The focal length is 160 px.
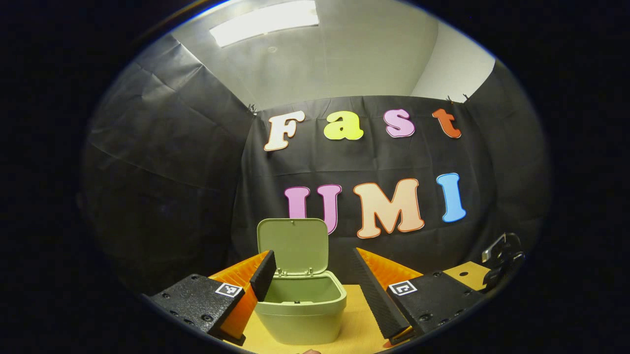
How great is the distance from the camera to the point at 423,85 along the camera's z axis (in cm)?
126.4

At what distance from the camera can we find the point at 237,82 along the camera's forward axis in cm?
173.5

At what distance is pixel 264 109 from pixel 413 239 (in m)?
1.384

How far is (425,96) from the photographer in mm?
1271

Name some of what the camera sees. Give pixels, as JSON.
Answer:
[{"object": "bin", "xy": [300, 310]}]

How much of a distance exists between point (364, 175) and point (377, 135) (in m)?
0.278

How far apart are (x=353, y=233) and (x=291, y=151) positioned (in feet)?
2.001

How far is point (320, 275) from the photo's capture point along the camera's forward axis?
36.7 centimetres

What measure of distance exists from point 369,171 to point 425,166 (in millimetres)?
317

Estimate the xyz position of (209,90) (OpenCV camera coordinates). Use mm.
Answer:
(-563, -541, 566)

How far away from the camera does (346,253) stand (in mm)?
698

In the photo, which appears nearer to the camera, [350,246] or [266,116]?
[350,246]

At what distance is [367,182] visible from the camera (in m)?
0.739

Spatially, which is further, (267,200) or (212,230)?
(267,200)

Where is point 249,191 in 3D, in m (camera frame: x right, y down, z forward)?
(-0.400, 0.085, 0.907)

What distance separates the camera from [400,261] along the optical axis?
61.1 centimetres

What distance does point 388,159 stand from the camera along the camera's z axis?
747 mm

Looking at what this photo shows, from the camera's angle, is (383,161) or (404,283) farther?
(383,161)
